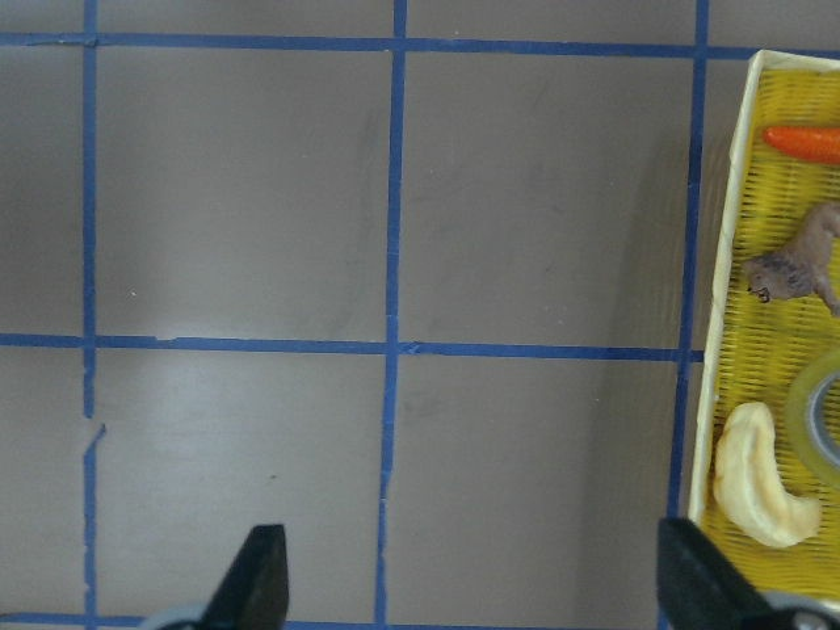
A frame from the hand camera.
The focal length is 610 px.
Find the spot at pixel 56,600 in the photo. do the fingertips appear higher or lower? higher
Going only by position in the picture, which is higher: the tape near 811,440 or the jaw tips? the tape near 811,440
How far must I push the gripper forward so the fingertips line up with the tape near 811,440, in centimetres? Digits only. 30.0
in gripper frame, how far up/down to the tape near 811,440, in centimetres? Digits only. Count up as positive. -6.7
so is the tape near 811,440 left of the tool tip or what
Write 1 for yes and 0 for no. 0
